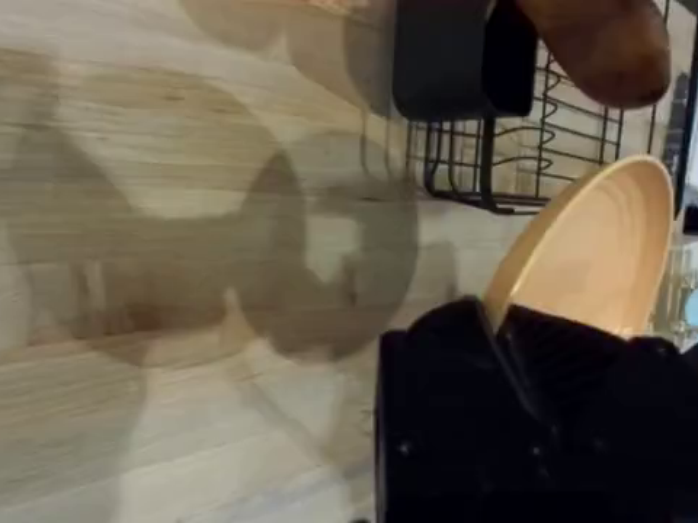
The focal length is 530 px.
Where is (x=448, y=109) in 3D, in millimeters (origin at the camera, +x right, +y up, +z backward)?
(70, 107, -371)

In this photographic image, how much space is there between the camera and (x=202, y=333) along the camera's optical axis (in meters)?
0.367

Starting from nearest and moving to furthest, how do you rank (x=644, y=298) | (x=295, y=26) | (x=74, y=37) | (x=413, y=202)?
1. (x=644, y=298)
2. (x=74, y=37)
3. (x=295, y=26)
4. (x=413, y=202)

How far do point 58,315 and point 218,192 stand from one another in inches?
4.82

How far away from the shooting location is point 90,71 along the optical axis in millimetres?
305

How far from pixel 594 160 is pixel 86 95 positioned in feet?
1.972

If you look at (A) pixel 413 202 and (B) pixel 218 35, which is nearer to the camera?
(B) pixel 218 35

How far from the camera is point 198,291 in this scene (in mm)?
361

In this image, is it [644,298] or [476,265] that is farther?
[476,265]

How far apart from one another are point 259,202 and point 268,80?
85 mm

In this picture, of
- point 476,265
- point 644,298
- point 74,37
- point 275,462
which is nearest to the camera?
point 644,298

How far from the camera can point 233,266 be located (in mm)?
375

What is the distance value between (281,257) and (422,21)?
196mm

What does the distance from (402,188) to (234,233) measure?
166 millimetres

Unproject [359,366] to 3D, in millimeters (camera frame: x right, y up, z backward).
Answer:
(10, -93, -464)

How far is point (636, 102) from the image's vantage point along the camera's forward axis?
0.255 meters

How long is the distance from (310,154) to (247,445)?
0.738ft

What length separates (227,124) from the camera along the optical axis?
36.0 cm

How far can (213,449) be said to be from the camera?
1.255 ft

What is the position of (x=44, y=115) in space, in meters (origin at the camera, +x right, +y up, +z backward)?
(-0.165, 0.079, -0.294)

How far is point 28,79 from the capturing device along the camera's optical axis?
0.287 metres

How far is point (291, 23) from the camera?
381 millimetres

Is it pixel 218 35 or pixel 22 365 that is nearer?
pixel 22 365
